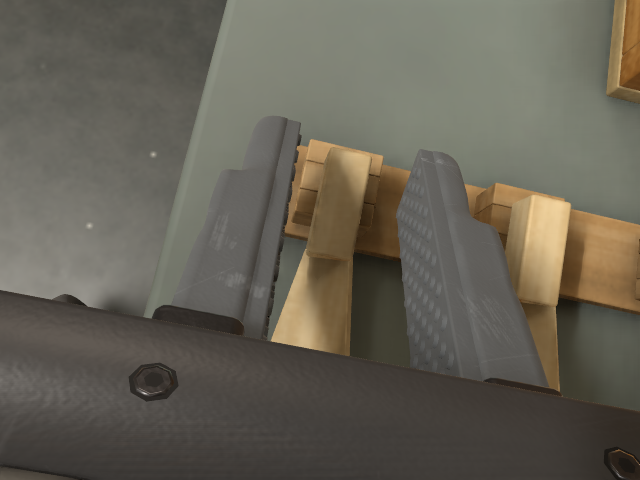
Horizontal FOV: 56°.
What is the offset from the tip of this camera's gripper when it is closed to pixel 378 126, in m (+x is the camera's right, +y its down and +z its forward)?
(0.012, -0.021, 0.053)

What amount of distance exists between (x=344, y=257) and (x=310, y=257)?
0.011 m

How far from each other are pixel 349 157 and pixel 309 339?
0.165 feet

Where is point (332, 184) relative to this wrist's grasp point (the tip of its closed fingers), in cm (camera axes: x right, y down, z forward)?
(-0.5, 0.3, 0.9)

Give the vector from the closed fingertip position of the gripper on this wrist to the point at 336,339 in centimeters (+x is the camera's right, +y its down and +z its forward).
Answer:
(-0.4, 4.4, 0.3)

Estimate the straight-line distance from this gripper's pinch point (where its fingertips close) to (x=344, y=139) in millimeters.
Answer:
53

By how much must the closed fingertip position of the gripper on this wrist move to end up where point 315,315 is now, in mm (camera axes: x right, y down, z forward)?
(-9, 38, 8)

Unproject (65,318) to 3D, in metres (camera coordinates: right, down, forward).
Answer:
(-0.027, 0.008, 0.063)

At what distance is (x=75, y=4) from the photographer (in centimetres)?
102.6

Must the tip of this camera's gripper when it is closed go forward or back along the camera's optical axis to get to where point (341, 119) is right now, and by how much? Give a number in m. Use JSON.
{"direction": "forward", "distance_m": 0.052}

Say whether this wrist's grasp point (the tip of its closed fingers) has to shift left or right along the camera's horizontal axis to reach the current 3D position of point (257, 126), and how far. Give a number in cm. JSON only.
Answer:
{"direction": "left", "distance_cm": 2.2}

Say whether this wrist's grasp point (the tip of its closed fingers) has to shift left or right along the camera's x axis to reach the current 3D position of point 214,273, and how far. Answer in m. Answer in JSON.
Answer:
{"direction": "left", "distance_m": 0.024}

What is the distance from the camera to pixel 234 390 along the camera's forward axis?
0.061m

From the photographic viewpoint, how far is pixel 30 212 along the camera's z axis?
3.110 ft

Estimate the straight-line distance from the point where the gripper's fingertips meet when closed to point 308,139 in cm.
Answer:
5.3

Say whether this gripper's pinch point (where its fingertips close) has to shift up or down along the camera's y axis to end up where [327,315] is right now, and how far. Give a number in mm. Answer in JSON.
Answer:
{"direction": "down", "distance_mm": 38}

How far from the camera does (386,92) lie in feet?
0.681

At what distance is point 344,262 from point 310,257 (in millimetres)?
11

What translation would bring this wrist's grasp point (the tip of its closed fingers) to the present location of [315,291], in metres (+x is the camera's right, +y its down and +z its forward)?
(-0.009, 0.032, 0.010)

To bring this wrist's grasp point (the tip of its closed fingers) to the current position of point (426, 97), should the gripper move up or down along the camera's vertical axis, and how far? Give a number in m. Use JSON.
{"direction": "up", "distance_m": 0.032}
